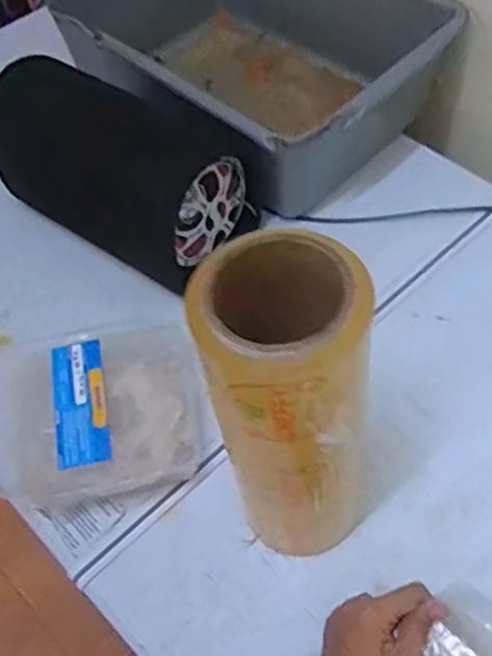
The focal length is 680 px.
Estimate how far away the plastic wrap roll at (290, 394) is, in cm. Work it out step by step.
Endpoints: (277, 228), (277, 553)
Actual size ~ 24.6 cm
Size in pixels = 553 - 228 = 325 px
Distance from the camera = focal length * actual size / size in pixels = 680 * 24.6 / 325 = 51.5 cm
